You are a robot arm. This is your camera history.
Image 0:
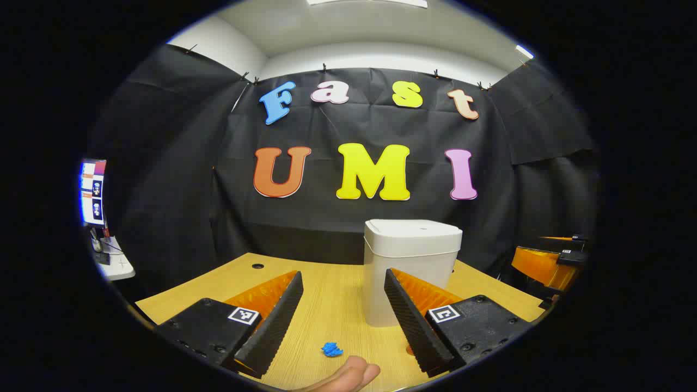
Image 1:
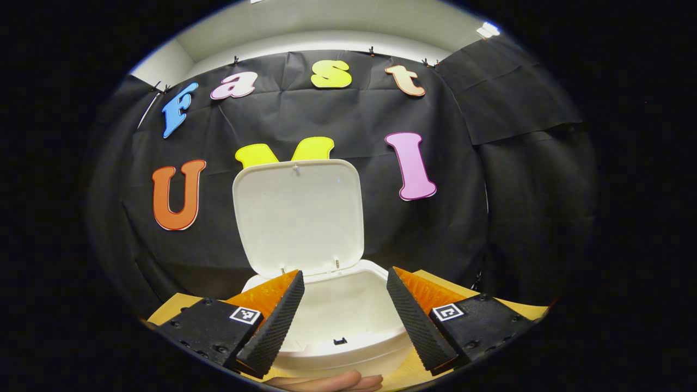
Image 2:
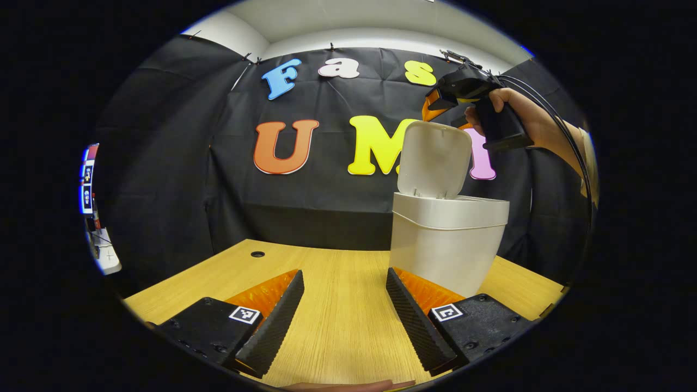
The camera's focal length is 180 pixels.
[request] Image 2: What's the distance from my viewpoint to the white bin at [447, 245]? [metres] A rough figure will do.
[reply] 0.21 metres
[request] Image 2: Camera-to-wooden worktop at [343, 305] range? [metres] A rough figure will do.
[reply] 0.30 metres
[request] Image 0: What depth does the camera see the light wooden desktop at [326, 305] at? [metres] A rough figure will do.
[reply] 0.39 metres
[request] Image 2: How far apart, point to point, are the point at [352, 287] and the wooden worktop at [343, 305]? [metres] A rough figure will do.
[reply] 0.08 metres
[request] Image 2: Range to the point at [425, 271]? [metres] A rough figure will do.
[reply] 0.22 metres
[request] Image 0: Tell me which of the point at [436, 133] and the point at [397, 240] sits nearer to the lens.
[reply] the point at [397, 240]
